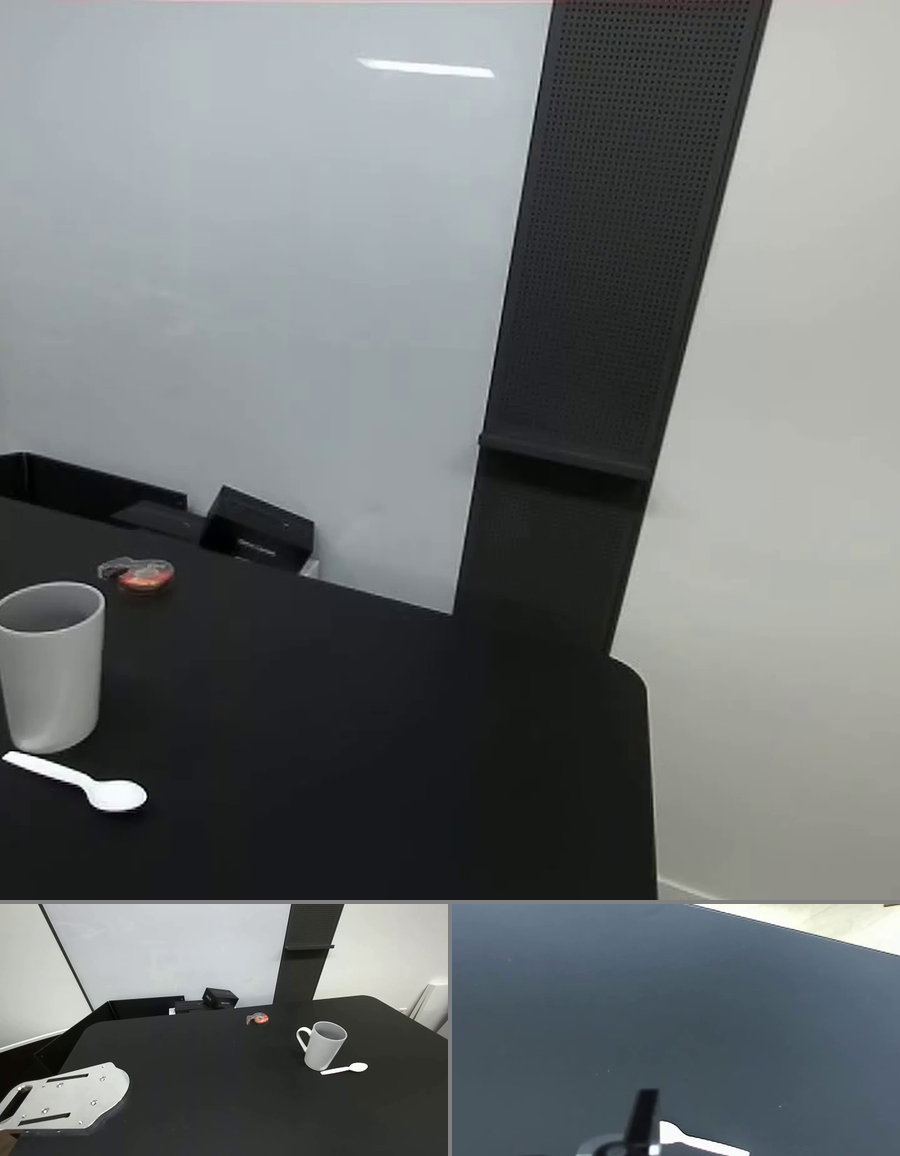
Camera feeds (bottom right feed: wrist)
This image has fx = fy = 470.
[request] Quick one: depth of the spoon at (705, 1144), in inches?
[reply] Its depth is about 24.4 in.
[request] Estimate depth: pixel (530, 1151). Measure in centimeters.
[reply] Close to 66.4 cm.
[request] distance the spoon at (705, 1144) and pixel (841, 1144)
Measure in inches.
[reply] Looks like 7.0 in.
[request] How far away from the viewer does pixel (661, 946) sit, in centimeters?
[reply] About 56.9 cm.
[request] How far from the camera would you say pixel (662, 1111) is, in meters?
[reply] 0.619 m or so.
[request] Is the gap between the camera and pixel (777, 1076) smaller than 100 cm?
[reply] Yes
